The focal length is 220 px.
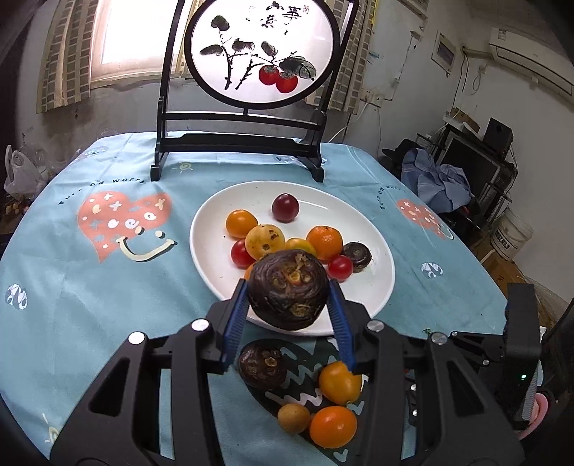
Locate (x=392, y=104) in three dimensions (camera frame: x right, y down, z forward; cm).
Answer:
(66.3, -77.7, 111.9)

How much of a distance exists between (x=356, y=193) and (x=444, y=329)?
324 mm

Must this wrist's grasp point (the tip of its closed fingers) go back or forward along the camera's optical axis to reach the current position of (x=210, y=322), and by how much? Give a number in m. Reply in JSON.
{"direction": "back", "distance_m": 0.054}

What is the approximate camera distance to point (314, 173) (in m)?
0.49

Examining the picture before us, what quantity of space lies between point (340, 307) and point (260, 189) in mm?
277

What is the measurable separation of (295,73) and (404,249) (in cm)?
38.5

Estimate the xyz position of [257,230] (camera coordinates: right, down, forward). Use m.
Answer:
(-0.028, 0.003, 0.208)

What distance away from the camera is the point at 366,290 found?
248 millimetres

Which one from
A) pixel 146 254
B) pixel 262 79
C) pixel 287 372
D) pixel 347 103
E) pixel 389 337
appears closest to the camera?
pixel 389 337

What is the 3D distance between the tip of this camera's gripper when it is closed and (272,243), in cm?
7.8

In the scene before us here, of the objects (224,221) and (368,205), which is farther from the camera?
(368,205)

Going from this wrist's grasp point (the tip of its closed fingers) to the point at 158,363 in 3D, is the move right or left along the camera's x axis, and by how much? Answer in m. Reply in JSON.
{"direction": "left", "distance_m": 0.047}

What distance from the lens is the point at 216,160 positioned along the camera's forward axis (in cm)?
44.2

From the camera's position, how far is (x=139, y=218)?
25.4 cm

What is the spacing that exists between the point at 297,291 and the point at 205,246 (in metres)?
0.16

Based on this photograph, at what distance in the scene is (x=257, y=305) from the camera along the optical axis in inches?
4.16

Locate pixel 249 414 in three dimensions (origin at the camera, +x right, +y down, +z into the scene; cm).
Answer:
(-3.0, 15.1, 12.8)

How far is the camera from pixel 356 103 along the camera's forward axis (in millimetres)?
913

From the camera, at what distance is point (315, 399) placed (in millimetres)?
148

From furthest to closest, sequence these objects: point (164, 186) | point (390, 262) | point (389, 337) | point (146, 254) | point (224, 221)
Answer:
point (164, 186), point (224, 221), point (390, 262), point (146, 254), point (389, 337)

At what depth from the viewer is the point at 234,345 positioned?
77mm

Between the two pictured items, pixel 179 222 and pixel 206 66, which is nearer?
pixel 179 222

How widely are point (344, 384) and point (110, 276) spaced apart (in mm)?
252

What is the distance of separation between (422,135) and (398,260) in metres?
1.50

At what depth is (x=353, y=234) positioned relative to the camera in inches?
12.89

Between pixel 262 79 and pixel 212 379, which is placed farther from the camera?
pixel 262 79

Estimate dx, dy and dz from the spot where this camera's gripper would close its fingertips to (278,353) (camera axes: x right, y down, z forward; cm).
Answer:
(-0.7, 7.4, 3.6)
